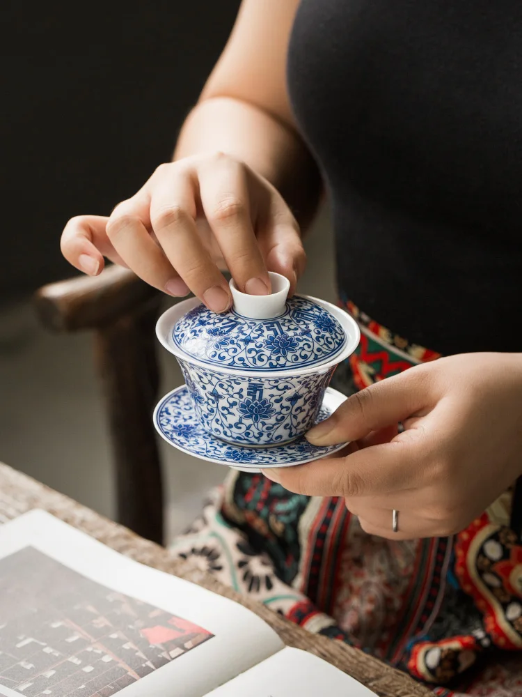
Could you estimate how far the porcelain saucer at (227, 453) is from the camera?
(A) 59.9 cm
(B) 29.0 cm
A
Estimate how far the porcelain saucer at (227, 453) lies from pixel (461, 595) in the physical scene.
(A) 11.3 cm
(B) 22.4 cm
B
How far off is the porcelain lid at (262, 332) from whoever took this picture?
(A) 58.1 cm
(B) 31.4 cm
A
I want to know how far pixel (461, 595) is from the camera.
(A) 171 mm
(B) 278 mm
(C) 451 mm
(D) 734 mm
D
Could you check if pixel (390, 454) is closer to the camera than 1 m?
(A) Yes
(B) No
A
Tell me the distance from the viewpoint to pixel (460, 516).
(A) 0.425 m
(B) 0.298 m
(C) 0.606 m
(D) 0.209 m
C
